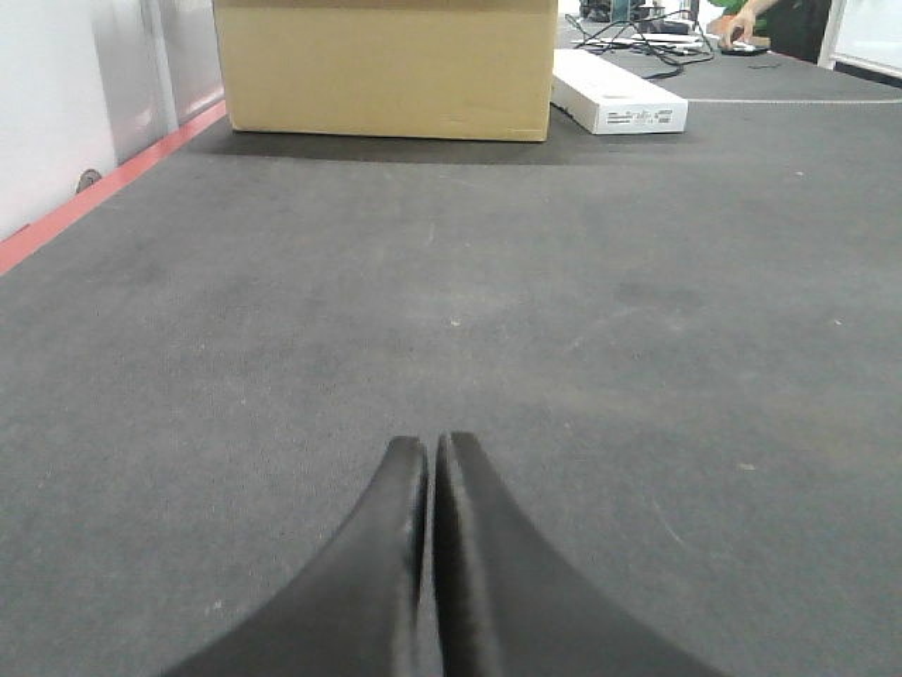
### how far left-right is the conveyor relative to the hand
(A) left 5.6 inches
(B) right 5.6 inches
(B) right 5.6 inches

### How much more forward travel do the fingers need to be level with the conveyor?
(A) 38.6 inches
(B) 12.8 inches
(C) 22.2 inches
(D) 7.3 inches
(B) 12.8 inches

